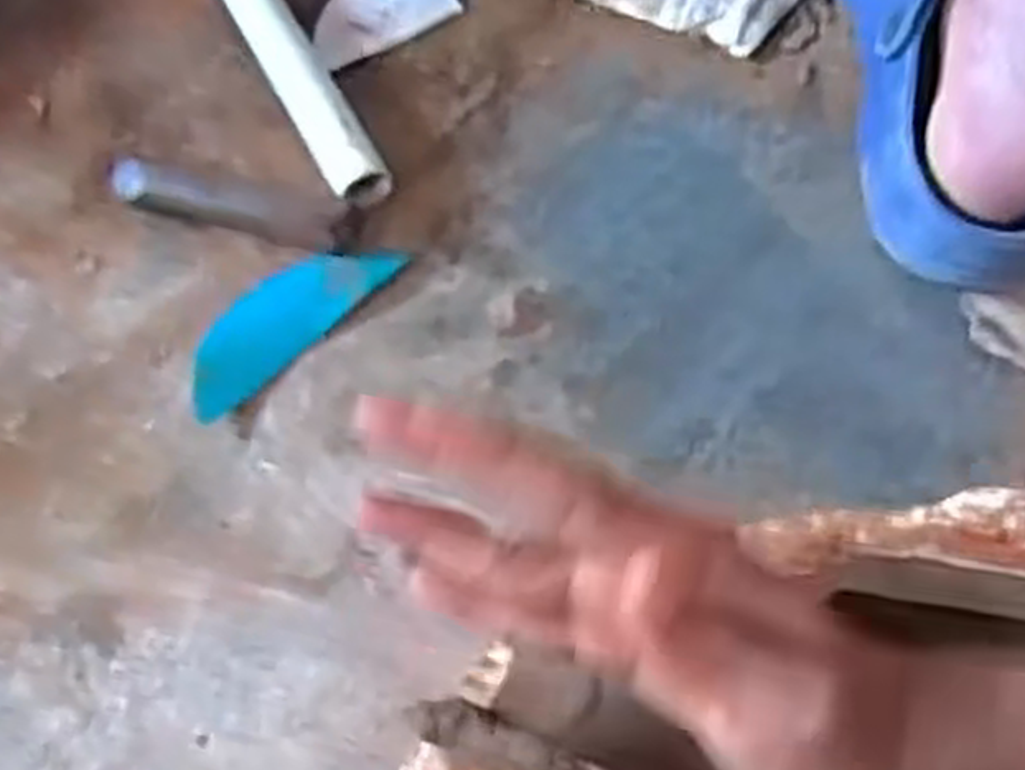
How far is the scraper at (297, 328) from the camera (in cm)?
57.6
